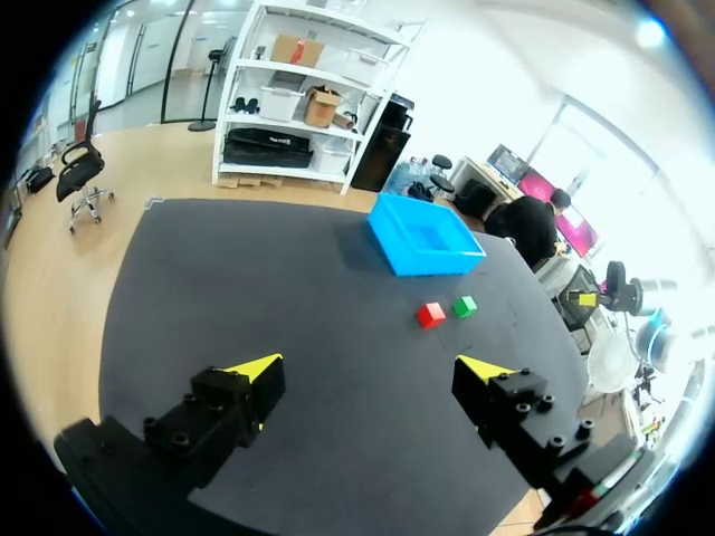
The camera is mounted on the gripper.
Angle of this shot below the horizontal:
41 degrees
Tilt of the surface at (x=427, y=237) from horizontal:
2 degrees
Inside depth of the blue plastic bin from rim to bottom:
6.4 cm
